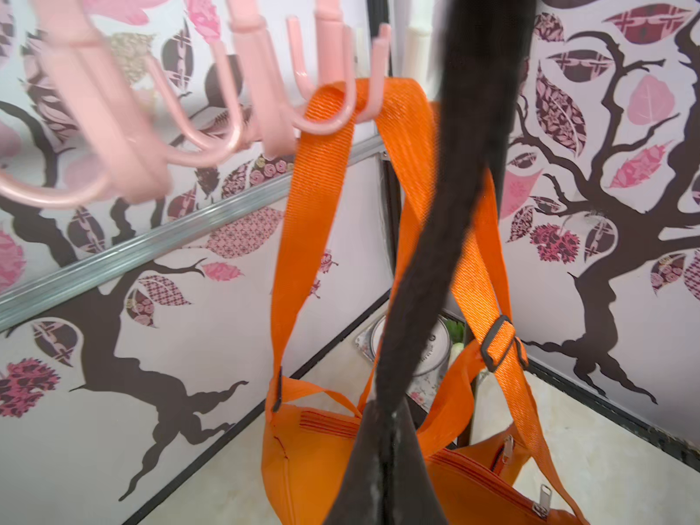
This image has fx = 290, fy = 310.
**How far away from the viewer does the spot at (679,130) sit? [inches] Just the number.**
13.3

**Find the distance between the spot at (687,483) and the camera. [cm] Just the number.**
43.6

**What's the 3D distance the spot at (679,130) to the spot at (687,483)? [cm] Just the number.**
52.7

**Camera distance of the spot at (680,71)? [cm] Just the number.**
31.6

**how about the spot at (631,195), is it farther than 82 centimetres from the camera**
no

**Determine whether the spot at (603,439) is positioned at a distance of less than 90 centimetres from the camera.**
yes

